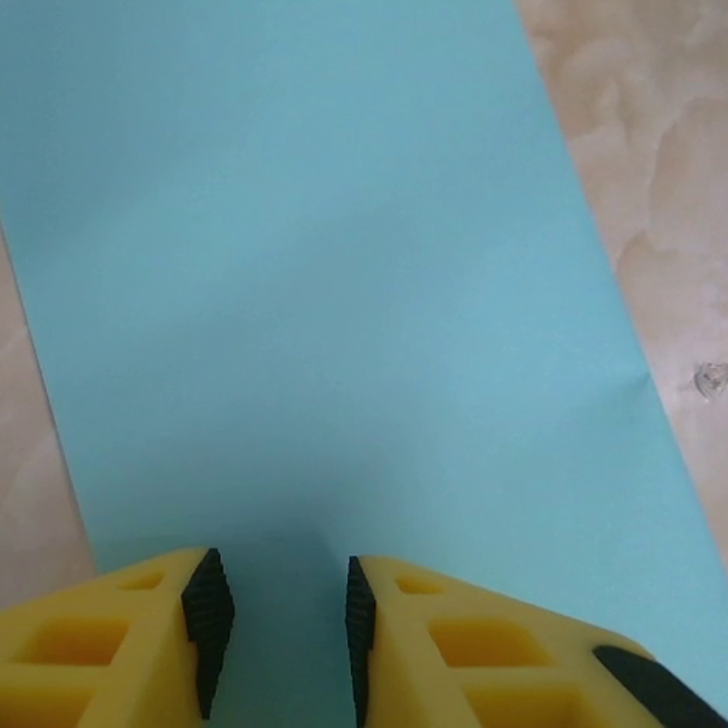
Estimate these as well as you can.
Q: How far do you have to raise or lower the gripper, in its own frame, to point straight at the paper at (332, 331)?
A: up by 3.1 centimeters
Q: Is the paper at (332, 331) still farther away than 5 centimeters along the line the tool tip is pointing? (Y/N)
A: N
